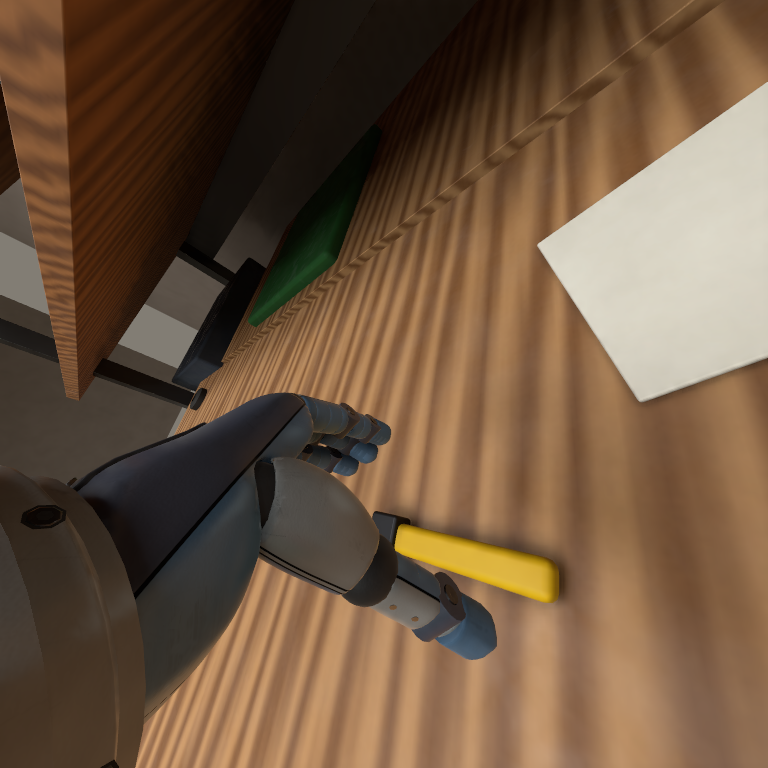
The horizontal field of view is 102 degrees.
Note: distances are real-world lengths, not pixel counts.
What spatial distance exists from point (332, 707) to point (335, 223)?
0.85 metres

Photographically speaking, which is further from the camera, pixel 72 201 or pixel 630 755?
pixel 72 201

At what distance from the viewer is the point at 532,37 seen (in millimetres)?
505

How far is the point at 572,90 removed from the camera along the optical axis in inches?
14.40

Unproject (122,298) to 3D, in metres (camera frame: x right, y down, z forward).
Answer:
(-0.935, -0.306, 1.099)

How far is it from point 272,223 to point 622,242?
8.209 ft

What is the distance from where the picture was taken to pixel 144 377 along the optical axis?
5.193ft

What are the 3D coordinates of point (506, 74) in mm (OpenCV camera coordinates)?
(205, -518, 515)

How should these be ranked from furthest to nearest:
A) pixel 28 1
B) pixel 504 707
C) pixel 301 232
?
1. pixel 301 232
2. pixel 28 1
3. pixel 504 707

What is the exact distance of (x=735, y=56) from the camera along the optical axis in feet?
0.76

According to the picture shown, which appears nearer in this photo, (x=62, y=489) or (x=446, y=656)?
(x=62, y=489)

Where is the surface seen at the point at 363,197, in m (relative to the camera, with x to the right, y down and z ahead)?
(-0.054, -0.495, 0.815)

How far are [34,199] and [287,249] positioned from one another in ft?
2.44

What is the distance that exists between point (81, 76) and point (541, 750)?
605 mm

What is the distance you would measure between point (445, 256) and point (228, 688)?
559 millimetres

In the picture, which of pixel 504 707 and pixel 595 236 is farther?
pixel 595 236

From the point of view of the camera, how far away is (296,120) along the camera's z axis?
1257mm

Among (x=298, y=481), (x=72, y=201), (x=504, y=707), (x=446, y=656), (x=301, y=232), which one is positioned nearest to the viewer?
(x=298, y=481)

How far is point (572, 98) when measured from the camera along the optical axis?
0.37m

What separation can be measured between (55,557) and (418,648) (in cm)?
24.4

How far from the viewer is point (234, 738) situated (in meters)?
0.30

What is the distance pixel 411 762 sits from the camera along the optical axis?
0.605 feet

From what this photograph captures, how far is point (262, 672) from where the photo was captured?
1.010 ft
